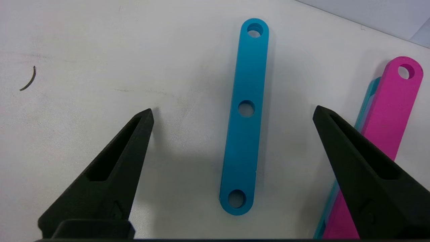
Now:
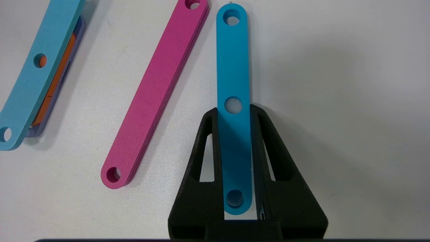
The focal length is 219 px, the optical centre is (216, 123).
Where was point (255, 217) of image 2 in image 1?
out of view
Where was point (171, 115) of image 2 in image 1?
out of view
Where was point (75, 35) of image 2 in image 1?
out of view
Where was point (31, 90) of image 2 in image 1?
out of view
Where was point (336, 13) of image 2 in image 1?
out of view
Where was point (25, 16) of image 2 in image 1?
out of view
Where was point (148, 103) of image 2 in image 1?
out of view
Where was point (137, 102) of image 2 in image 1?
out of view
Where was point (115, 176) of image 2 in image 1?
out of view
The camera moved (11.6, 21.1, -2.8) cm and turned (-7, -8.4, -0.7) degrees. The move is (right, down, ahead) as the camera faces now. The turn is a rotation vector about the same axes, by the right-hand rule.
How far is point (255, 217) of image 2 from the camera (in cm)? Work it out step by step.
In image 1: out of view, so can't triangulate
Depth ≈ 12.1 cm
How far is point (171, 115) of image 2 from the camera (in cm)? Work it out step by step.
In image 1: out of view, so can't triangulate
Depth ≈ 13.2 cm
